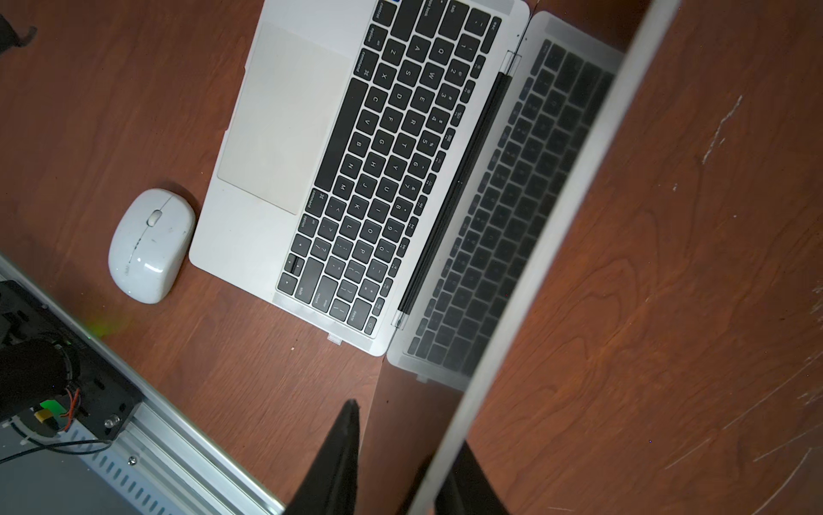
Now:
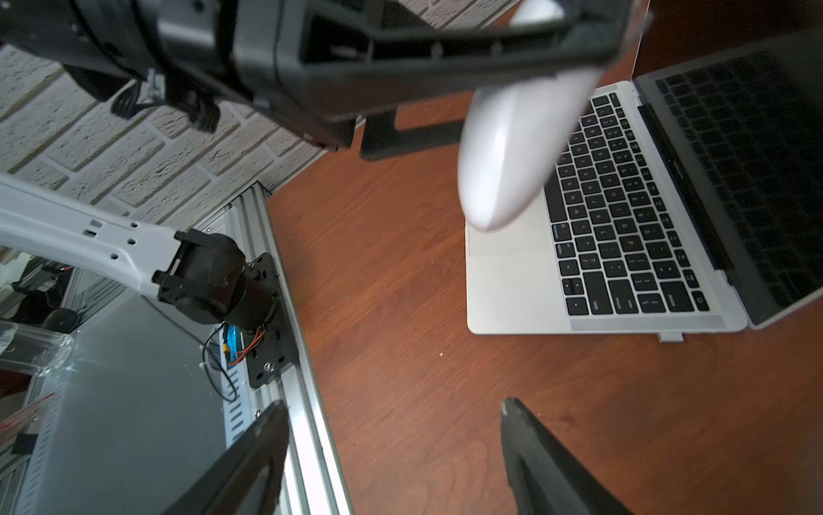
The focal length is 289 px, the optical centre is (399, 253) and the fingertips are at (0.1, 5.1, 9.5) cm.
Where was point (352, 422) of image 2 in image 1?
[234, 430]
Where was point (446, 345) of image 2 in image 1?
[294, 338]
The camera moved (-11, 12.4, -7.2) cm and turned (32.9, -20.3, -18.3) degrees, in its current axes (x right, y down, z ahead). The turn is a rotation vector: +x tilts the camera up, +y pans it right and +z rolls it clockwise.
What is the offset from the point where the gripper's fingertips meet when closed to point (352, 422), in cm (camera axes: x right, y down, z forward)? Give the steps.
Same point in image 1: (234, 430)
Lens distortion: small
With the camera's turn undone = (234, 430) rotated by (-32.9, 20.3, 18.3) degrees = (196, 630)
Disparity in y = 630 − 422 = 208 px
Pixels from centre = 630 − 253 = 377 px
Depth = (focal length × move down − pixels from centre × move ahead) ÷ disparity = (289 × 12.4 − 377 × (-7.2)) ÷ 208 = (3583.6 − (-2714.4)) ÷ 208 = 6298 ÷ 208 = 30.3 cm
Right of the camera ≈ -4.8 cm
Down from the camera ≈ 16.6 cm
From the fingertips = (right, down, depth) − fingertips = (-4.8, 16.6, 30.3) − (0.1, 5.1, 9.5) = (-4.9, 11.5, 20.8) cm
Is that point where the fingertips would close? no
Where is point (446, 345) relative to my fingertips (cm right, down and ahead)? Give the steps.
Same point in image 1: (294, 338)
Lens distortion: small
With the camera's turn undone = (294, 338) rotated by (-32.9, 20.3, 18.3) degrees = (325, 522)
Disparity in y = 522 − 345 = 177 px
Pixels from centre = 522 − 253 = 269 px
Depth = (focal length × move down − pixels from centre × move ahead) ÷ disparity = (289 × 12.4 − 269 × (-7.2)) ÷ 177 = (3583.6 − (-1936.8)) ÷ 177 = 5520.4 ÷ 177 = 31.2 cm
Right of the camera ≈ 5.1 cm
Down from the camera ≈ 9.3 cm
From the fingertips = (right, down, depth) − fingertips = (5.1, 9.3, 31.2) − (0.1, 5.1, 9.5) = (5.0, 4.2, 21.7) cm
Is that point where the fingertips would close? no
